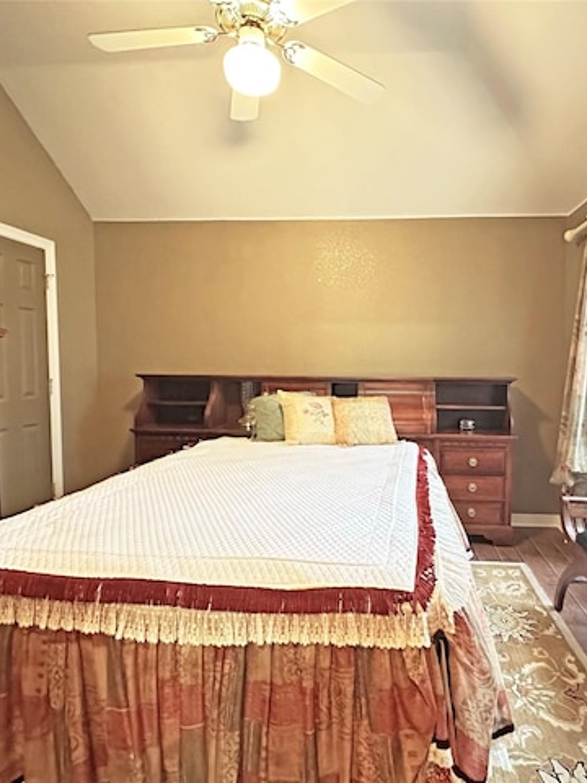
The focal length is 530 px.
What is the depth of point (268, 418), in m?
3.44
